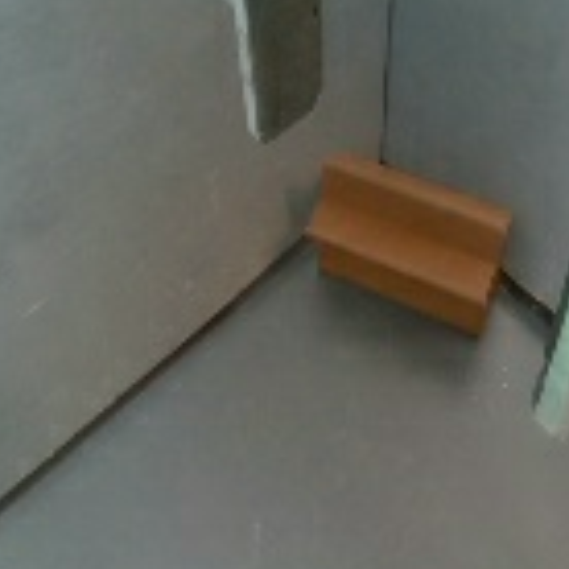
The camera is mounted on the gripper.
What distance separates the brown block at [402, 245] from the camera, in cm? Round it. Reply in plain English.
The z-distance from the camera to the brown block at [402, 245] is 34 centimeters.

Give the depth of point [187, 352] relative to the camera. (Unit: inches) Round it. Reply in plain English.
Along the camera's viewing axis, point [187, 352] is 14 inches out.

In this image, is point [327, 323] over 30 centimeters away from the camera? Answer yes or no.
yes

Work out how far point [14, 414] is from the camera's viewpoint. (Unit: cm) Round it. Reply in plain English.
Relative to the camera, point [14, 414] sits at a depth of 32 centimeters.

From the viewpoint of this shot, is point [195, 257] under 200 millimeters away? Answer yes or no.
no

